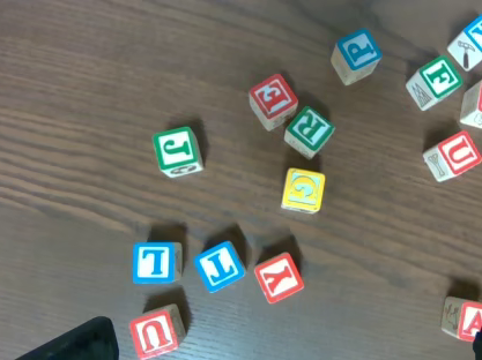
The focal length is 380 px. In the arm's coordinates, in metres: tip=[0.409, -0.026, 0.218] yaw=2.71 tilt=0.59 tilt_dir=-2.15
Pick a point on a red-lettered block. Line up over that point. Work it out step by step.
Red-lettered block: pixel (279, 276)
Spot straight below the gripper: (265, 283)
Offset right in the image ≈ 0.010 m
Offset up in the image ≈ 0.006 m
Image right, in the arm's axes = (cos(yaw), sin(yaw)) = (cos(2.71), sin(2.71)) = (-0.908, 0.418)
Image up, in the arm's axes = (-sin(yaw), cos(yaw)) = (-0.418, -0.908)
Move = offset right × image right + offset up × image up = 0.010 × (-0.908, 0.418) + 0.006 × (-0.418, -0.908) = (-0.012, -0.001) m
Goal = tip + move = (0.409, -0.026) + (-0.012, -0.001) = (0.397, -0.027) m
Length of the move = √((-0.012)² + (-0.001)²) = 0.012 m
Lined up to begin with (within 0.02 m)? 0.012 < 0.02, so yes
